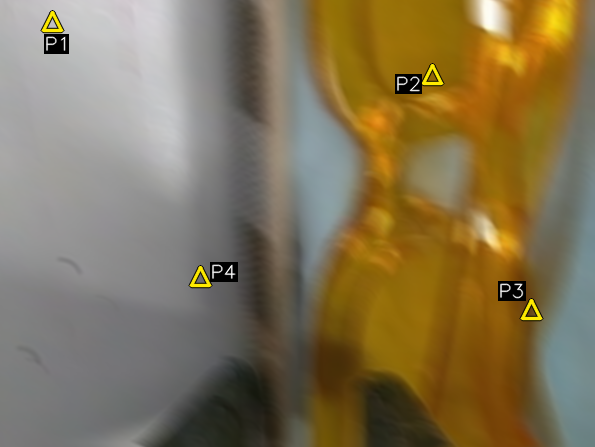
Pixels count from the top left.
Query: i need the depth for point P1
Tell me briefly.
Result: About 12.0 cm.
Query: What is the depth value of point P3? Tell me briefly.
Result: About 16.1 cm from the camera.
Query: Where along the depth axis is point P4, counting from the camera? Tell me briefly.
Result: 14.4 cm.
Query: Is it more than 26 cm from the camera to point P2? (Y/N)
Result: N
